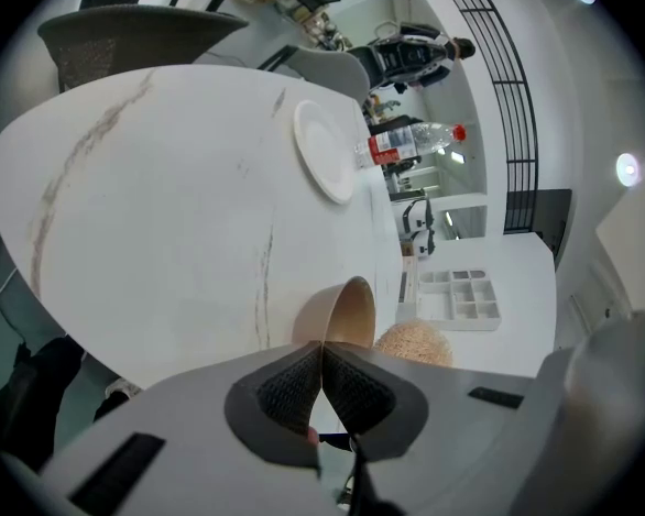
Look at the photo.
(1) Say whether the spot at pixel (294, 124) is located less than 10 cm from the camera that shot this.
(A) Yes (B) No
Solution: B
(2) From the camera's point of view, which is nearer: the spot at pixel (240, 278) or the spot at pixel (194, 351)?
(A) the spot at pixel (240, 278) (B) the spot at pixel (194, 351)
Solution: B
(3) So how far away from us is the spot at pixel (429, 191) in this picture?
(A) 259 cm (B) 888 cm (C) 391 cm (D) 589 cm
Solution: D
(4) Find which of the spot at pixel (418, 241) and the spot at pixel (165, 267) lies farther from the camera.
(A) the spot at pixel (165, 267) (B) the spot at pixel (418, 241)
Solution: B
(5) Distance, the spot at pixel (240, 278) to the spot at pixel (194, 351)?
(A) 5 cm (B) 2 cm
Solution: A
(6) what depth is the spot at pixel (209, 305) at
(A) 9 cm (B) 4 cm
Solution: A
